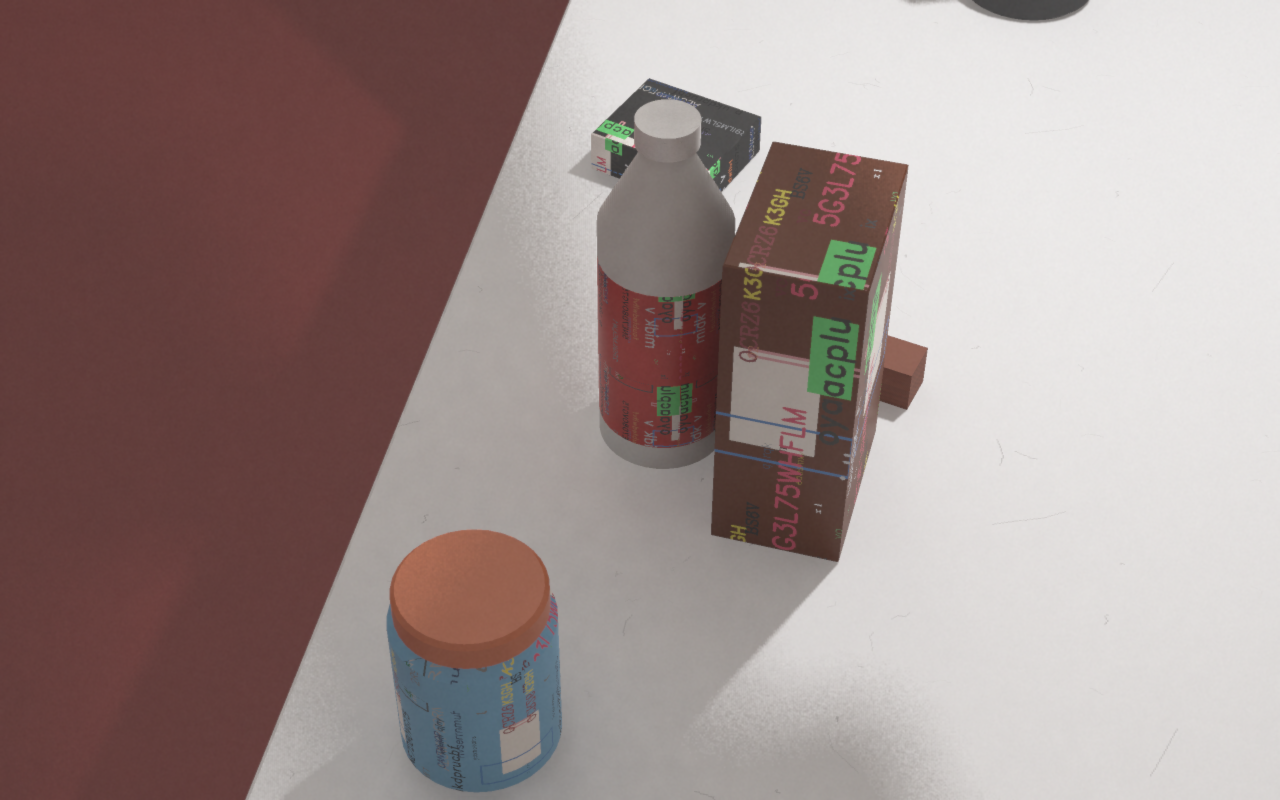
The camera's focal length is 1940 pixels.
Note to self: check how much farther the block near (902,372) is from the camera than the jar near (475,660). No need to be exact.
0.22 metres
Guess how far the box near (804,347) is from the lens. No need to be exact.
0.84 metres
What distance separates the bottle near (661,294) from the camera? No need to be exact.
0.89 metres
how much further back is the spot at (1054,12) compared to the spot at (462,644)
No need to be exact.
0.50 metres
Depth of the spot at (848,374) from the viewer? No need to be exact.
0.84 metres
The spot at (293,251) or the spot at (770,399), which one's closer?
the spot at (770,399)
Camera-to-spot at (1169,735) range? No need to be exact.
0.86 metres
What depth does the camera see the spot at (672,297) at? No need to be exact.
0.89 metres
